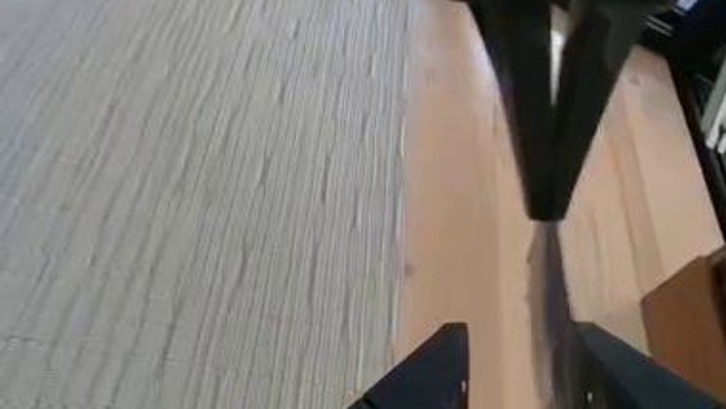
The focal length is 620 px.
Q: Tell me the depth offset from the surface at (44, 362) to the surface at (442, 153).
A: Depth difference is 124 mm.
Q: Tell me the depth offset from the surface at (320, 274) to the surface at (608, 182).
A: Depth difference is 113 mm.
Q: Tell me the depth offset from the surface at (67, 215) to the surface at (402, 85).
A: Depth difference is 116 mm.
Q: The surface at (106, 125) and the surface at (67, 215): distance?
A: Around 47 mm, point to point.
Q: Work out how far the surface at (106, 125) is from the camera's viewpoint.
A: Around 284 mm.
